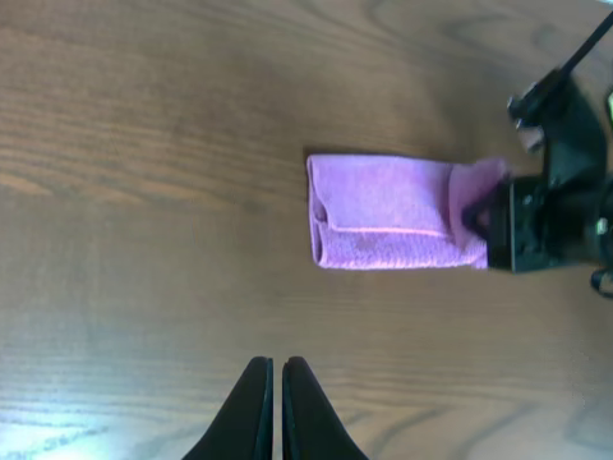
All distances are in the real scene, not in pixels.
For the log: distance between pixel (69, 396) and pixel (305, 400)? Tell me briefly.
The estimated distance from pixel (305, 400) to pixel (69, 396) is 31.3cm.
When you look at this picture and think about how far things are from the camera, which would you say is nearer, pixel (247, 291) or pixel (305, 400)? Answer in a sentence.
Looking at pixel (247, 291) and pixel (305, 400), what sits nearer the lens is pixel (305, 400).
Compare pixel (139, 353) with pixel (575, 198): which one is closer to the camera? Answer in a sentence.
Checking pixel (139, 353) against pixel (575, 198), the one with less depth is pixel (575, 198).
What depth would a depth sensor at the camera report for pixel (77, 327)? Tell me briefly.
Pixel (77, 327) is at a depth of 31.5cm.
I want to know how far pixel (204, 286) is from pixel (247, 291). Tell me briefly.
A string stretched from pixel (204, 286) to pixel (247, 291) would measure 3.8cm.
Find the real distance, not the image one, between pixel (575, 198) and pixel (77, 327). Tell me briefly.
Measured in 3D, the distance from pixel (575, 198) to pixel (77, 327) is 36.4cm.
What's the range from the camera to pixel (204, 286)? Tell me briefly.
Pixel (204, 286) is at a depth of 35.6cm.
